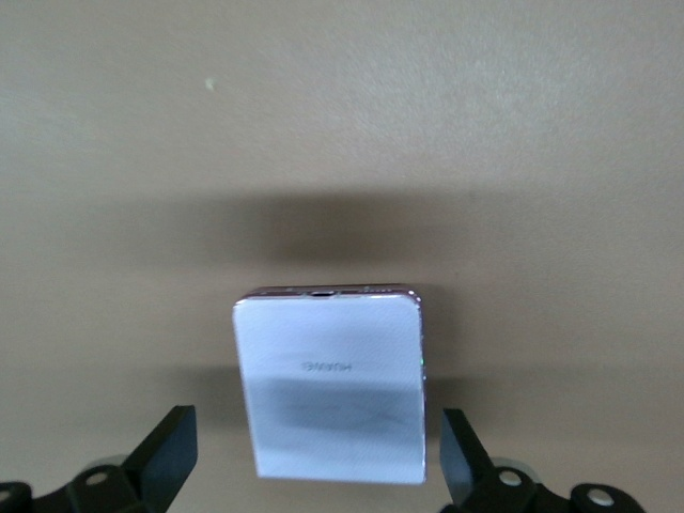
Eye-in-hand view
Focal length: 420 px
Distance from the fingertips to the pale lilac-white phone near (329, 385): 1.3 cm.
